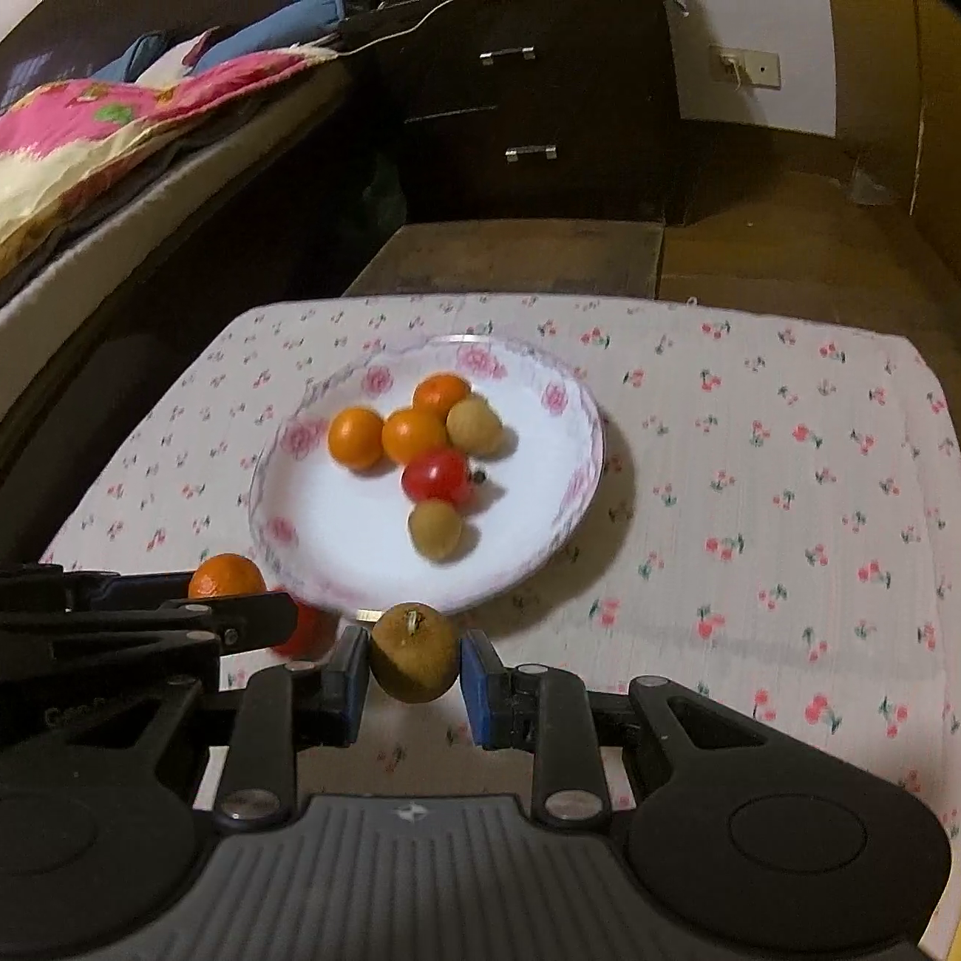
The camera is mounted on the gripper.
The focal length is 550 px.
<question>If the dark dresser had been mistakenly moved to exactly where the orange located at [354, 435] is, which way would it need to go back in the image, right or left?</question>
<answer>right</answer>
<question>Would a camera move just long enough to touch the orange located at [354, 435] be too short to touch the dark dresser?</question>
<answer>yes</answer>
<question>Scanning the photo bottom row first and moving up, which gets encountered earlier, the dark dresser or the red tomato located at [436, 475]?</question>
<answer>the red tomato</answer>
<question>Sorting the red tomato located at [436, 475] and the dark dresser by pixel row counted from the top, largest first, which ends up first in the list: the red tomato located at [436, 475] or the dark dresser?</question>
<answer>the red tomato</answer>
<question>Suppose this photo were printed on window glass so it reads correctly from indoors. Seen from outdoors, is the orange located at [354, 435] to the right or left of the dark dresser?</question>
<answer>right</answer>
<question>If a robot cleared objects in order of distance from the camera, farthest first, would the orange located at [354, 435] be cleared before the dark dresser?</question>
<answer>no</answer>
